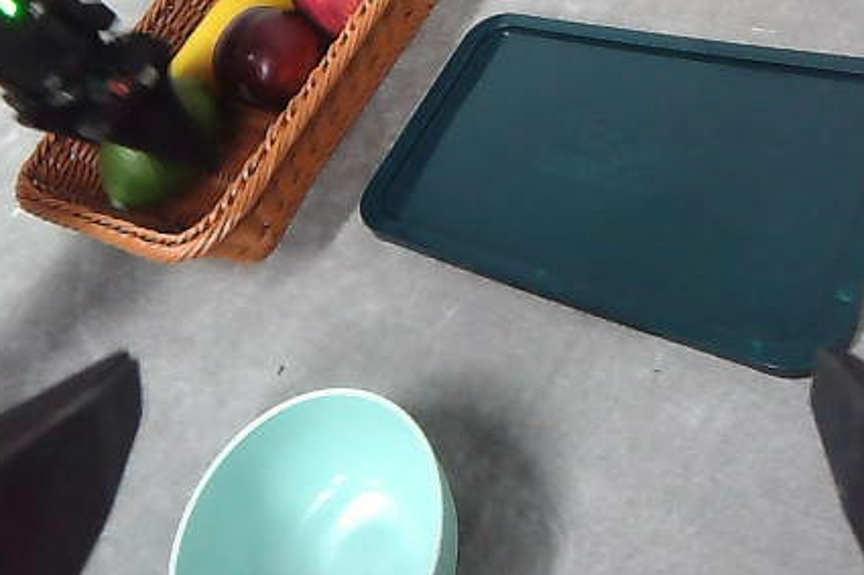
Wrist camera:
Operator: Say whether the dark green tray near (x=655, y=183) is left of the gripper. Write 1 for yes and 0 for no.
Robot: 0
Operator: How far does the TCP still need to travel forward to reach the level of the dark green tray near (x=655, y=183) (centimeters)?
Robot: 30.9 centimeters
